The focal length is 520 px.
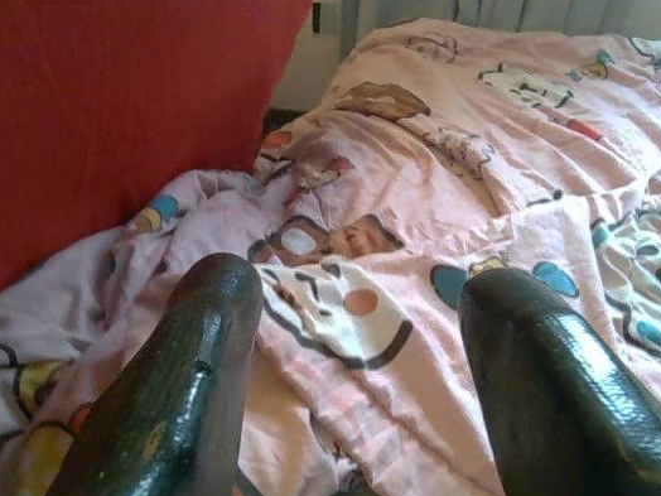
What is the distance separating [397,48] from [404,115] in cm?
36.1

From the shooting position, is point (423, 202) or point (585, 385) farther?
point (423, 202)

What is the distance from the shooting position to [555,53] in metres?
1.175

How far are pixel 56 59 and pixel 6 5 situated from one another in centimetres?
5.1

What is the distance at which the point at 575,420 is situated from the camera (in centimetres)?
6.0

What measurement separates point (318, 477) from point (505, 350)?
27.9cm

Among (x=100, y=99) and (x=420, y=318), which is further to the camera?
(x=420, y=318)

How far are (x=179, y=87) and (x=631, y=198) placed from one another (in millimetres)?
541

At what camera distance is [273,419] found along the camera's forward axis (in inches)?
13.19

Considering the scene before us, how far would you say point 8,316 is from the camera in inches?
14.95

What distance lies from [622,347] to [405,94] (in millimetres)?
621

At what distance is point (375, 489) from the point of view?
1.143 feet

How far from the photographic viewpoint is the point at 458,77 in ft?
3.407

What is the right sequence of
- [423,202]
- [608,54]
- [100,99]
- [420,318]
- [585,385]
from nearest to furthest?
[585,385], [100,99], [420,318], [423,202], [608,54]

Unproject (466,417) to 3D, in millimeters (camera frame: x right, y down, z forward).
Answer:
(102, 129, 382)

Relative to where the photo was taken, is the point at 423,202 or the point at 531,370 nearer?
the point at 531,370

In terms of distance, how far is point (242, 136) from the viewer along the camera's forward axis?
0.711 meters

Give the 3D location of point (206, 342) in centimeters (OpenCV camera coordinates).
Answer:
(-1.7, 1.3, 6.8)

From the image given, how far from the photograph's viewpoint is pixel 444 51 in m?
1.144

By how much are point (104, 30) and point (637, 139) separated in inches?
33.50

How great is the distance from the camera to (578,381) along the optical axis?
2.45 inches

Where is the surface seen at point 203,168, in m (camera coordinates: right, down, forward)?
(-0.163, -0.101, 0.648)

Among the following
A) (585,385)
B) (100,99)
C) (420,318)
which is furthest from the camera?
(420,318)
